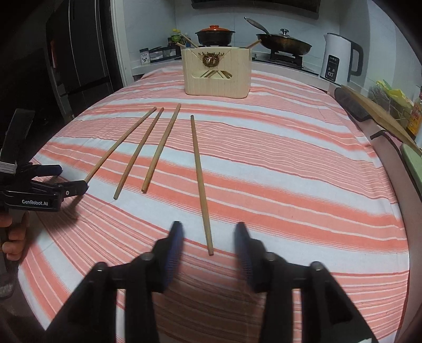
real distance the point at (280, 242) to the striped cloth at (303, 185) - 78 mm
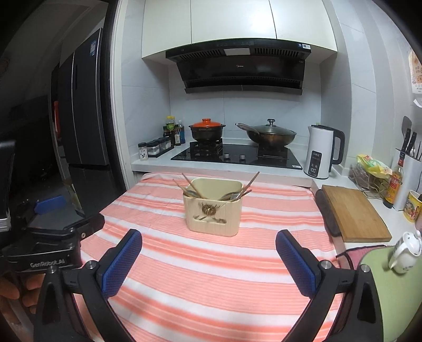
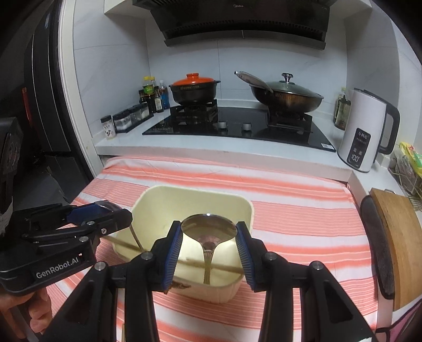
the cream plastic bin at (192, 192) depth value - 234 mm
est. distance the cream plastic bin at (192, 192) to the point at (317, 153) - 426 mm
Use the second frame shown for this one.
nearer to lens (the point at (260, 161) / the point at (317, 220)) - the point at (317, 220)
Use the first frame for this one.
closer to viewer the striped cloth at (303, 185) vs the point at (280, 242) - the point at (280, 242)
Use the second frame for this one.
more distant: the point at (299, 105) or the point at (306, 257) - the point at (299, 105)
